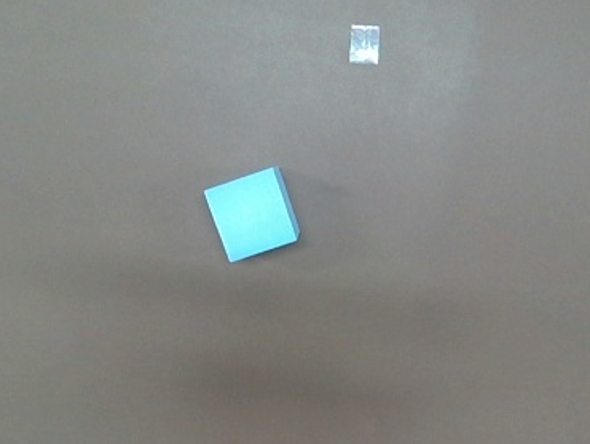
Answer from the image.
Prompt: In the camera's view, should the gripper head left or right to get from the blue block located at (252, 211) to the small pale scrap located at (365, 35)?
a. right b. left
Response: a

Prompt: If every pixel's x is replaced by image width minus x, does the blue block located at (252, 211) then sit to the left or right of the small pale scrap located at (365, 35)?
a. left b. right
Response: b

